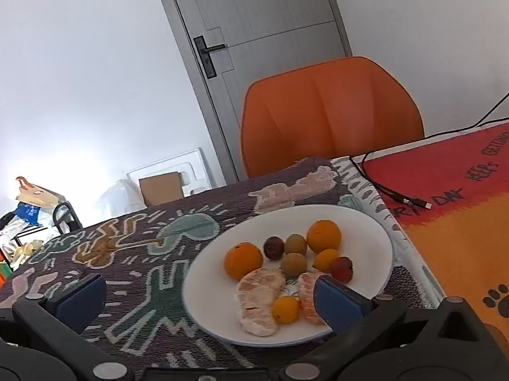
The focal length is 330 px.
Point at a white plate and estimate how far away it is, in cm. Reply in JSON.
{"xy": [209, 289], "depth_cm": 32.3}
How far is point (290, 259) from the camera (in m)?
0.320
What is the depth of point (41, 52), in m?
1.634
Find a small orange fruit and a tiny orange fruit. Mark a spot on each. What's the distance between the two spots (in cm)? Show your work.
Small orange fruit: at (245, 258), depth ≈ 34.1 cm
Tiny orange fruit: at (323, 234), depth ≈ 32.5 cm
Offset in the image plane ≈ 8.5 cm
Depth offset = 34.1 - 32.5 = 1.6 cm
Distance = √(offset in the image plane² + depth offset²) = √(8.5² + 1.6²) = 8.6 cm
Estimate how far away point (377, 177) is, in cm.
45.8
